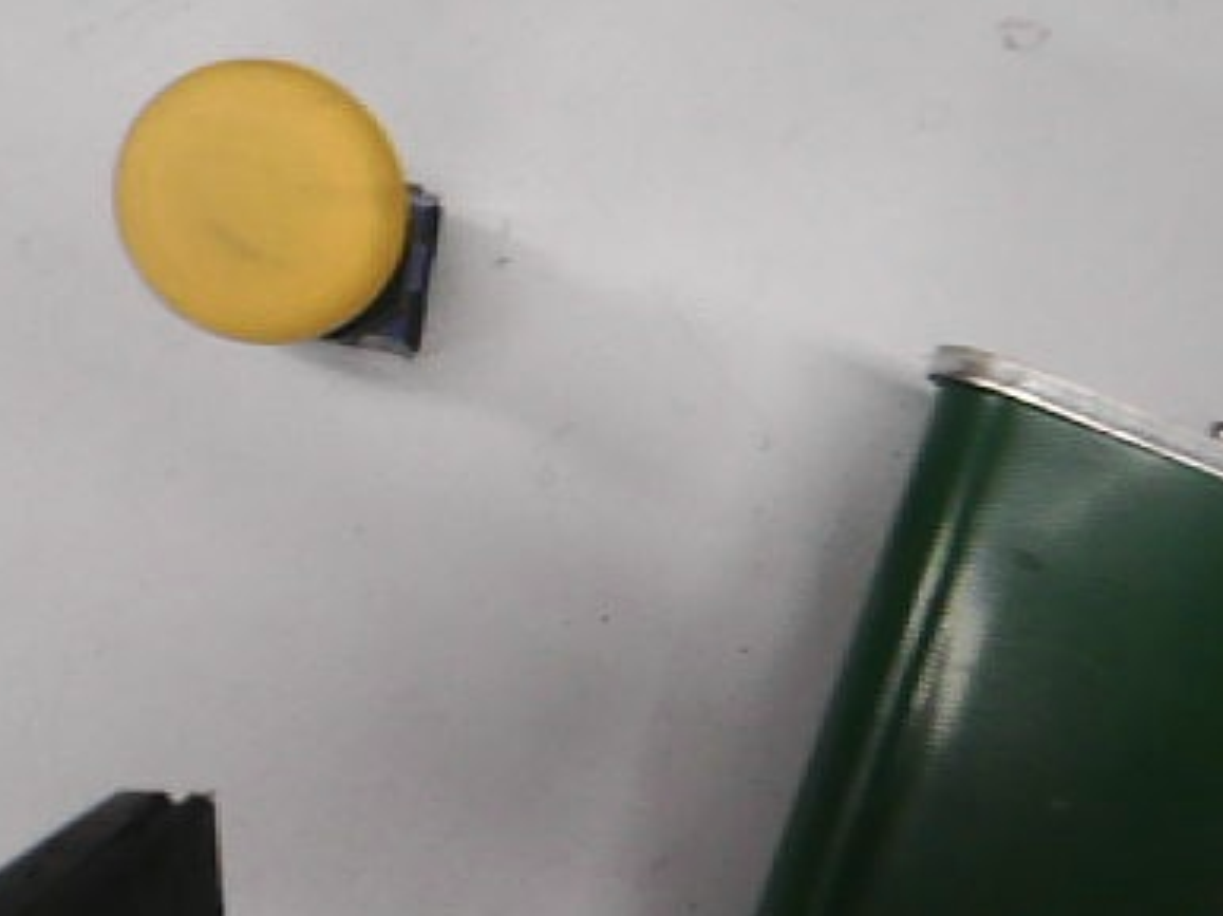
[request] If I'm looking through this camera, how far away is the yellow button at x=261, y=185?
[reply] The camera is 0.207 m from the yellow button at x=261, y=185.
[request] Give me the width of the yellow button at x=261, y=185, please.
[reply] I'd say 0.038 m.
